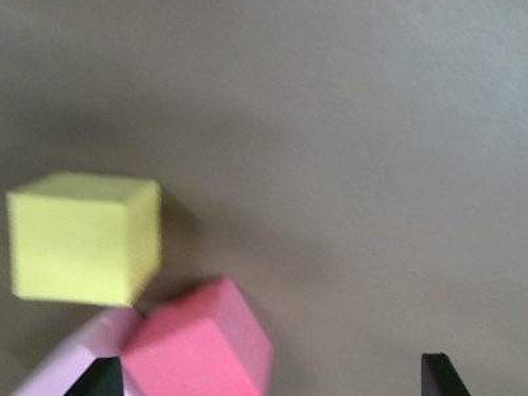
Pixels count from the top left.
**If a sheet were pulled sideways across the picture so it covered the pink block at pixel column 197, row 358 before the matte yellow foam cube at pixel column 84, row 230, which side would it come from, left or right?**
right

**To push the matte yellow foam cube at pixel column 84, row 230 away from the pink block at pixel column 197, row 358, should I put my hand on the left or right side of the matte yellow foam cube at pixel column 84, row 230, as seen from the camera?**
right

